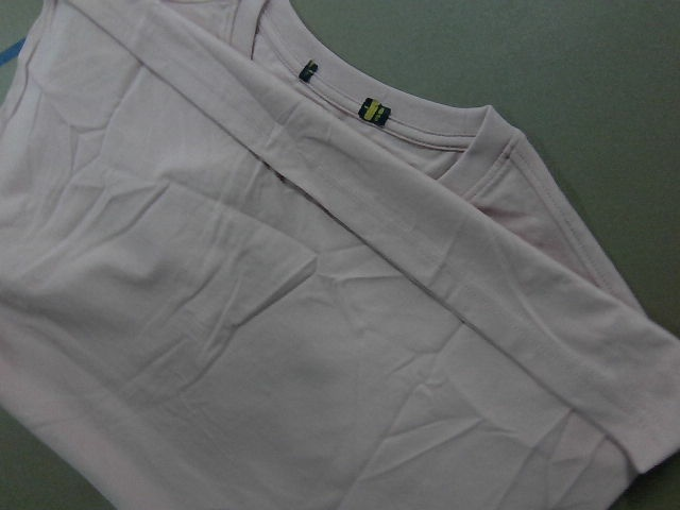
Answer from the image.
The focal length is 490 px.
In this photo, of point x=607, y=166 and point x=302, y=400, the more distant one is point x=302, y=400.
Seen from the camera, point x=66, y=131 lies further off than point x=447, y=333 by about 8.6 centimetres.
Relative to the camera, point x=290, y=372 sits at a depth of 29.9 centimetres.
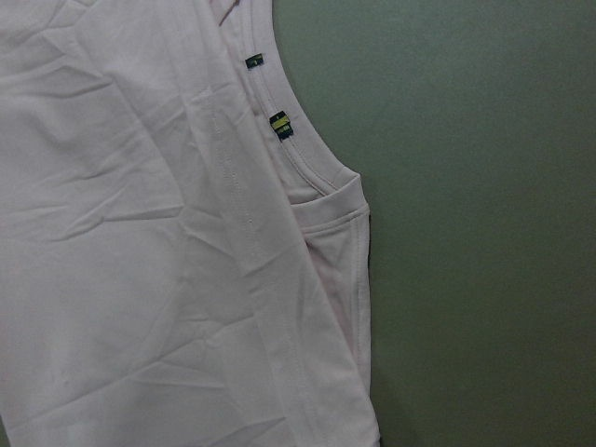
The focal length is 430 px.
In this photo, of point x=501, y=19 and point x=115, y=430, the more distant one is point x=115, y=430.
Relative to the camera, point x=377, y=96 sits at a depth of 27.0 centimetres.
